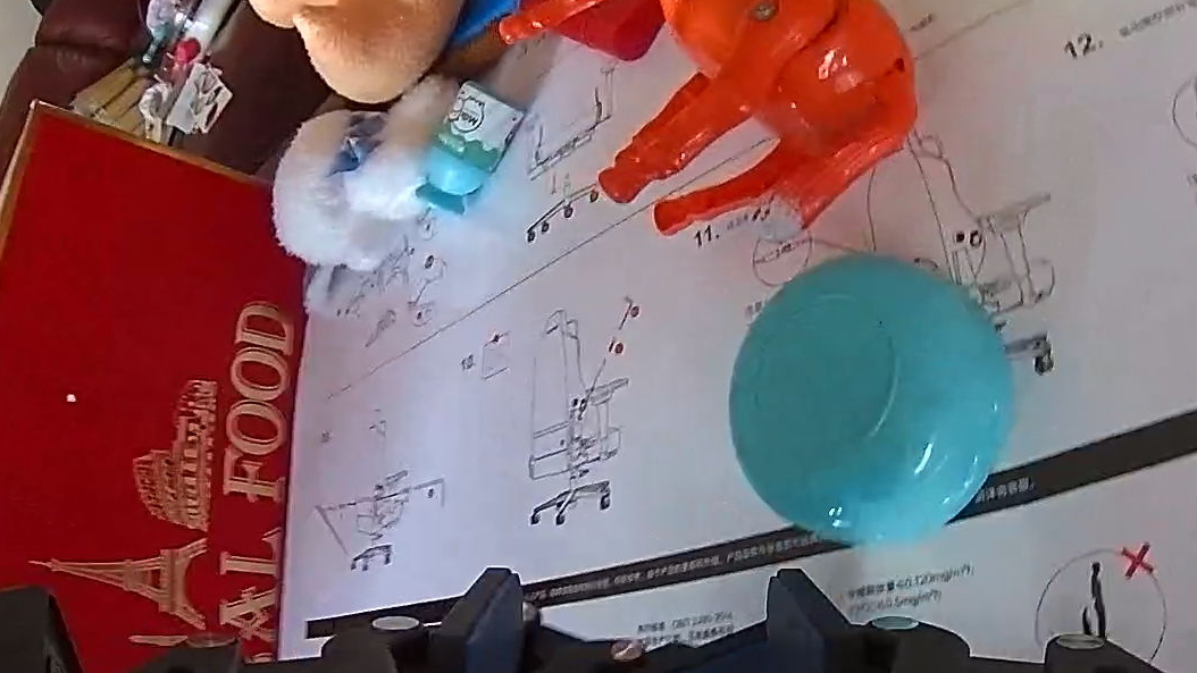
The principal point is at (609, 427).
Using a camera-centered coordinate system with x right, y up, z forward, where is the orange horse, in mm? 26, 75, 194
